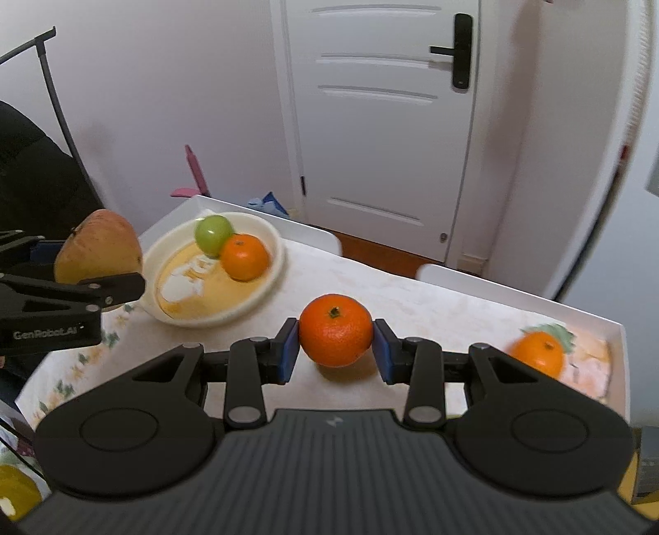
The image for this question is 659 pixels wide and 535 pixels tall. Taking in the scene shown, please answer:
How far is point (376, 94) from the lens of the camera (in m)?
1.055

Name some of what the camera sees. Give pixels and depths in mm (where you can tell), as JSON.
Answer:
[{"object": "mandarin", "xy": [335, 329], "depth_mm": 125}, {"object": "cream dish", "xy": [251, 230]}, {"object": "small green fruit", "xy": [213, 234], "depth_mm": 374}, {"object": "flowered cloth", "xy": [412, 304], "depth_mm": 333}]

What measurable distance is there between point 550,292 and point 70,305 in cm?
48.8

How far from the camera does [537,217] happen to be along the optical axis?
1.660 ft

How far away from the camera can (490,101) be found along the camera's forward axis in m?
0.856

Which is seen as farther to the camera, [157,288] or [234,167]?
[234,167]

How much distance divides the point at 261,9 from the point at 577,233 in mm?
1281

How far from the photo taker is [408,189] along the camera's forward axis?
4.131 ft

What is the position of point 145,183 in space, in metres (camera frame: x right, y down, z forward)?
(-0.578, -0.213, 0.805)

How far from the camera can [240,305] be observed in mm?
303

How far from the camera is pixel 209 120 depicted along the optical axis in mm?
951

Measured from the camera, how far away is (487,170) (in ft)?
3.364

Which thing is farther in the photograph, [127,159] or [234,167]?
[234,167]

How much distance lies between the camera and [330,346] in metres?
0.125

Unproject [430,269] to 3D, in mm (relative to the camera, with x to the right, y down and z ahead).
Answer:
(109, 19, 333)

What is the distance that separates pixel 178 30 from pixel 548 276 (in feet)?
3.660

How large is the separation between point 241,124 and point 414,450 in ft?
4.076

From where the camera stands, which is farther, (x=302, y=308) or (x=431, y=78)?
(x=431, y=78)
